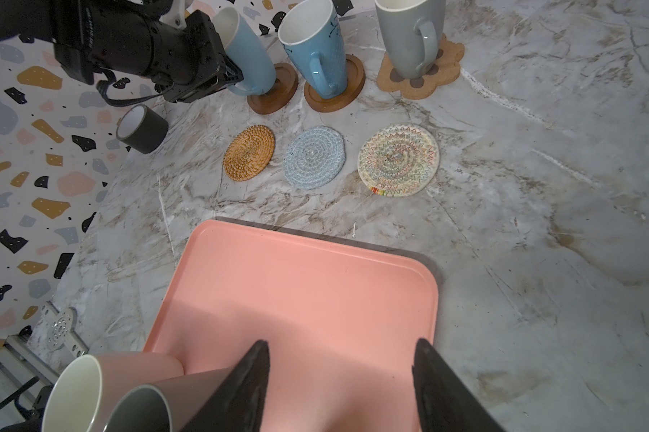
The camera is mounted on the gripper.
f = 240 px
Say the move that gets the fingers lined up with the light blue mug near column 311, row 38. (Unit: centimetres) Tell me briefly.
About 3.3 centimeters left and 13.5 centimeters up.

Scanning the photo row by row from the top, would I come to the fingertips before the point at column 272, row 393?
Yes.

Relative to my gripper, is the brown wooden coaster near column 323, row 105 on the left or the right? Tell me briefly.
Looks like left.

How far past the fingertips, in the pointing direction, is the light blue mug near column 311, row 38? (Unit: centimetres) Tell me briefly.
The light blue mug near column 311, row 38: 30.2 centimeters.

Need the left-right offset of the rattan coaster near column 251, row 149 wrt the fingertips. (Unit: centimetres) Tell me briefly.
15.5 centimeters left, more or less.

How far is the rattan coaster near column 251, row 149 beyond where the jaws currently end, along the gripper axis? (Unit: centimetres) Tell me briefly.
37.4 centimeters in the pointing direction.

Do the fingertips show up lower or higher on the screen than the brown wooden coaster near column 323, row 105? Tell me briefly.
In the image, the fingertips appear lower than the brown wooden coaster near column 323, row 105.

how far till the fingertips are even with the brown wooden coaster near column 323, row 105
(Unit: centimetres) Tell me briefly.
Around 37.2 centimeters to go.

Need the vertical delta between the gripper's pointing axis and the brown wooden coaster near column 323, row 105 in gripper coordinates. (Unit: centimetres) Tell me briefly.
Should be 5.7 centimeters up.

